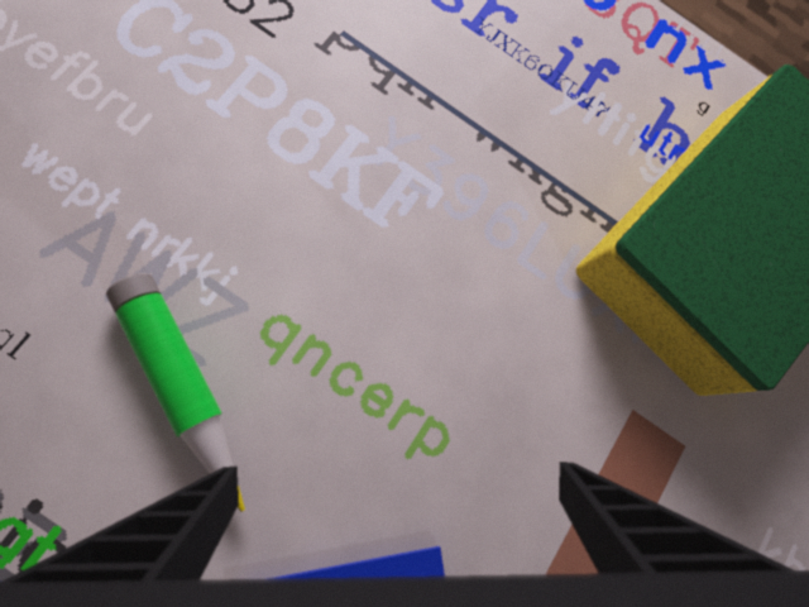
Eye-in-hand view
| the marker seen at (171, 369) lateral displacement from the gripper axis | 7.5cm left |
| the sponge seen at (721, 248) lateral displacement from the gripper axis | 11.5cm right |
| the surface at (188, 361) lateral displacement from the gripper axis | 7.1cm left |
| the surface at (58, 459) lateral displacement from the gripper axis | 11.4cm left |
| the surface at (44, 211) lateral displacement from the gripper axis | 12.8cm left |
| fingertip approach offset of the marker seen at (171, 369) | 3.3cm |
